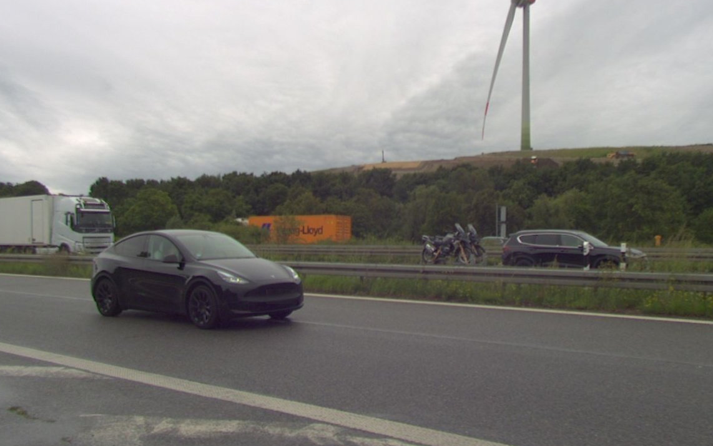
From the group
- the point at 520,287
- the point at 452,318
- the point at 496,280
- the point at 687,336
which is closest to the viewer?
the point at 687,336

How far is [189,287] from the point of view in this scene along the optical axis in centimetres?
1142

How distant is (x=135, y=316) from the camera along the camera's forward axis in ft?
37.3

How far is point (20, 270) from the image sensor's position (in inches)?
1013

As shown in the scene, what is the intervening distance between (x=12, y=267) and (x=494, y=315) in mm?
22738

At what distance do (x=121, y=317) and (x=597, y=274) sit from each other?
9114 millimetres

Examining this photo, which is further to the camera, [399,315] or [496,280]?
[496,280]

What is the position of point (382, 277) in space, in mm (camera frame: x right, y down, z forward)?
(657, 1321, 15392)

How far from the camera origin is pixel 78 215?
3974 cm

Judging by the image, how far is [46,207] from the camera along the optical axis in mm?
37986

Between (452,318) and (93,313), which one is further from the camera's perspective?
(93,313)

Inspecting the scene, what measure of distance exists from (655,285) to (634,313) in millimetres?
1033

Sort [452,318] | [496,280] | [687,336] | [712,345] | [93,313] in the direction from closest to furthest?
[712,345], [687,336], [452,318], [93,313], [496,280]

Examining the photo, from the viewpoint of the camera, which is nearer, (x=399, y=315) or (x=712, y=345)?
(x=712, y=345)

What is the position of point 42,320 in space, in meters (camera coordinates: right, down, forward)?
(-5.44, 1.66, 10.89)

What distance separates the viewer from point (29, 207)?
3886 centimetres

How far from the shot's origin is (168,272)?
11.3 metres

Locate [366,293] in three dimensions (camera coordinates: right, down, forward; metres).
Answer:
(0.26, 1.66, 15.13)

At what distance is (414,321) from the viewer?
1034 cm

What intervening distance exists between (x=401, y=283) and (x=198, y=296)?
17.0 ft

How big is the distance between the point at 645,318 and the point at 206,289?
7.82 metres

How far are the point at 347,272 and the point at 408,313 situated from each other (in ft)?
15.5

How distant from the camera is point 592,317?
10.6 meters
